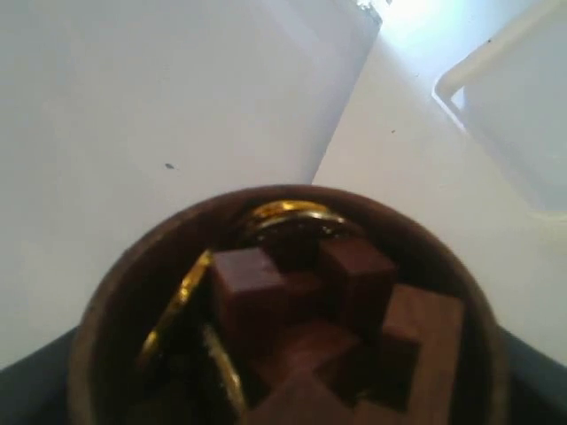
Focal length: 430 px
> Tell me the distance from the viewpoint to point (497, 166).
about 363 millimetres
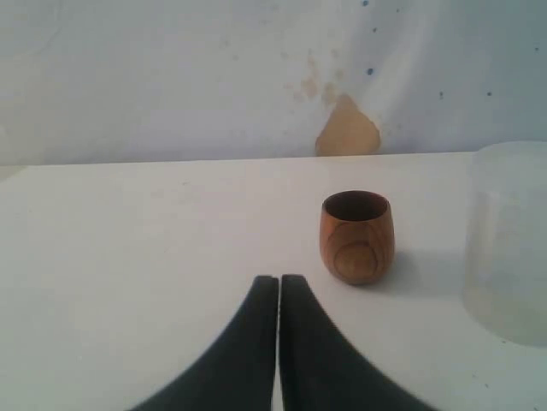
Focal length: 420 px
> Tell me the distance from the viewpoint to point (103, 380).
about 345 millimetres
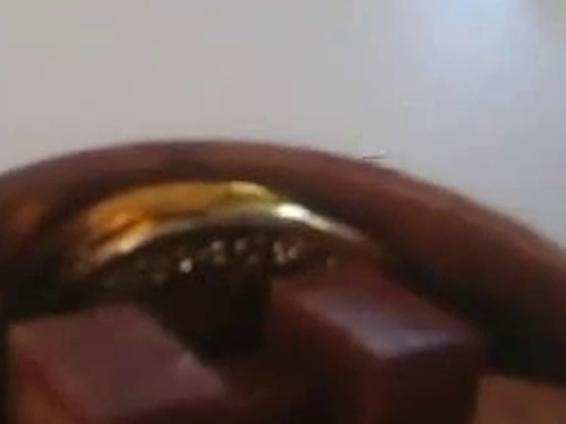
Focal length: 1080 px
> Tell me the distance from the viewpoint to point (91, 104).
about 236 millimetres
